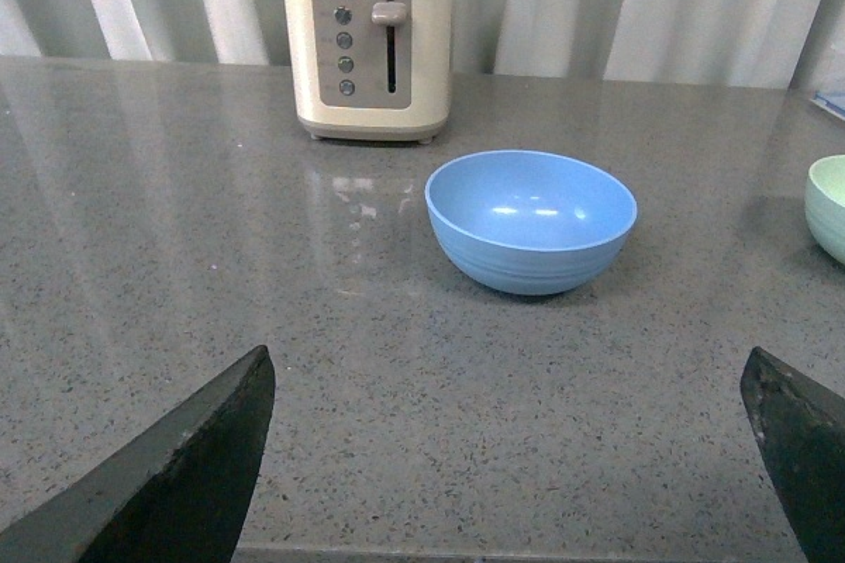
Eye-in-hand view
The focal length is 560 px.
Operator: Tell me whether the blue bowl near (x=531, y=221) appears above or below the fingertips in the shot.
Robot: above
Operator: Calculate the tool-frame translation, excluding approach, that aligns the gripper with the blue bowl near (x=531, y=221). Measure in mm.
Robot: 54 millimeters right, 127 millimeters down
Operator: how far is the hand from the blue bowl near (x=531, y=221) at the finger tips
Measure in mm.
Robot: approximately 334 millimeters
